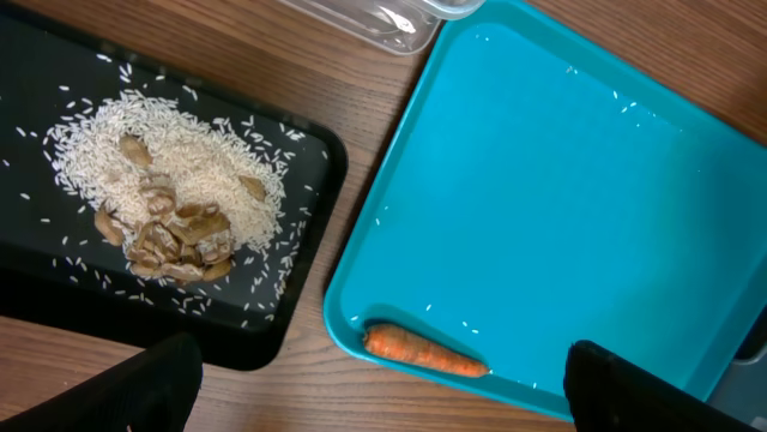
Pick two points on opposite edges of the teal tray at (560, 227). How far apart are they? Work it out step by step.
Physical span ~ 30.5 cm
Edge pixels: (499, 400), (645, 76)
Span in the image = sqrt((645 - 499)**2 + (400 - 76)**2) = 355 px
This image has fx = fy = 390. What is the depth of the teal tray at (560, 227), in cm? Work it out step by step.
Distance = focal length * physical span / span in the image = 390 * 30.5 / 355 = 33.5 cm
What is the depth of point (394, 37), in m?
0.279
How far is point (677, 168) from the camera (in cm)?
34.8
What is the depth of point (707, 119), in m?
0.327
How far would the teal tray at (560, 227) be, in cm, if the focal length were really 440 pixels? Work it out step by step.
Distance = focal length * physical span / span in the image = 440 * 30.5 / 355 = 37.8 cm
